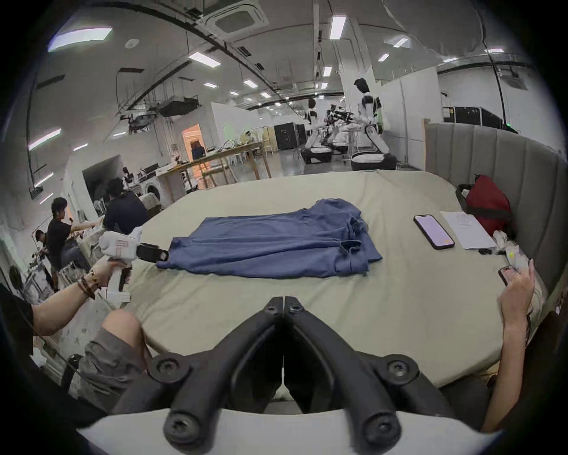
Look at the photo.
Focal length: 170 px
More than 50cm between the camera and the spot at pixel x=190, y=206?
Yes.
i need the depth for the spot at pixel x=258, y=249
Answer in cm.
44.2
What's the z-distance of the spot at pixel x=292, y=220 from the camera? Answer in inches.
21.4
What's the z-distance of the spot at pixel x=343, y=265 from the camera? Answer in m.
0.339
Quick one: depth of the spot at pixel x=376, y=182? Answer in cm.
77.9
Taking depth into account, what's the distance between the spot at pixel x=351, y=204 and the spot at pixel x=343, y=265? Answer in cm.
27.0
